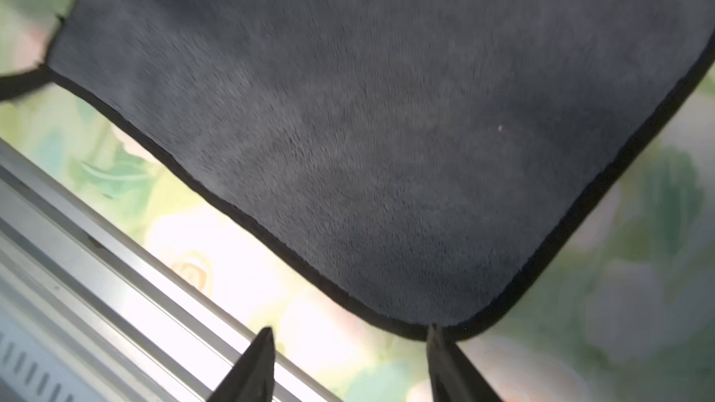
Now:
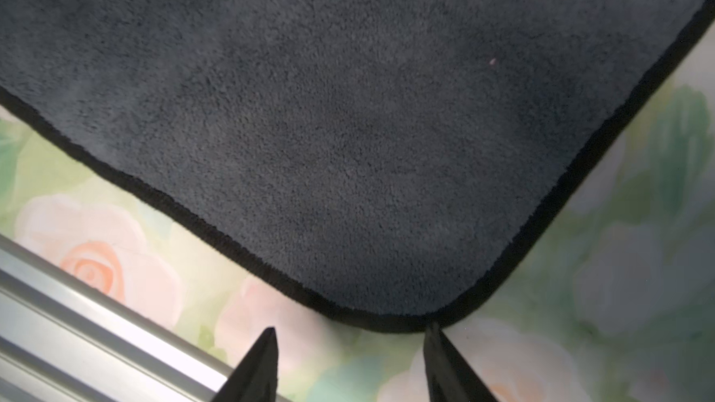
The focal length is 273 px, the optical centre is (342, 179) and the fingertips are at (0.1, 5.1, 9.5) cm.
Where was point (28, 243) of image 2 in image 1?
[151, 248]
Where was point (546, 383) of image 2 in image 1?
out of view
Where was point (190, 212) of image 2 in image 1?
[268, 232]
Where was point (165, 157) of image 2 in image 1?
[255, 191]
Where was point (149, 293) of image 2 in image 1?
[231, 292]
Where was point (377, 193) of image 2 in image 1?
[409, 224]
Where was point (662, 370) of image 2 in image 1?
[673, 401]
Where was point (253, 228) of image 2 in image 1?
[313, 246]
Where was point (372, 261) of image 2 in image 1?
[404, 278]
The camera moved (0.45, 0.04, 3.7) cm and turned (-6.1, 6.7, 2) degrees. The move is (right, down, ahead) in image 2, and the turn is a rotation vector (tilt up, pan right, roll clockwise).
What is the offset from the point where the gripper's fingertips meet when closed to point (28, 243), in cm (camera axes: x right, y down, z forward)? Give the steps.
Same point in image 1: (151, 248)
Lens distortion: small
Corrected for the turn = (151, 248) rotated by (6.1, -6.7, -2) degrees = (107, 230)
Parallax in x = 107 - 28 = 79 px
Pixels from centre = 107 - 342 = -235 px
Depth = (focal length * move right - pixels from centre * move ahead) / parallax = (273 * 0.45 - (-235) * 3.7) / 79 = (122.85 - (-869.5)) / 79 = 992.35 / 79 = 12.6 cm
Right of the camera ~ -14.6 cm
Down from the camera ~ 2.7 cm
From the fingertips = (right, down, depth) - fingertips = (-14.6, 2.7, 12.6) - (0.1, 5.1, 9.5) = (-14.7, -2.4, 3.1) cm
Between the fingers? no
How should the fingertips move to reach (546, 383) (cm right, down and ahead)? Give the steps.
Same point in image 1: out of view, so can't triangulate
Depth ~ 11.8 cm
Right of the camera ~ 8.9 cm
Down from the camera ~ 8.3 cm
From the fingertips = (right, down, depth) - fingertips = (8.9, 8.3, 11.8) - (0.1, 5.1, 9.5) = (8.8, 3.2, 2.3) cm
Between the fingers? no
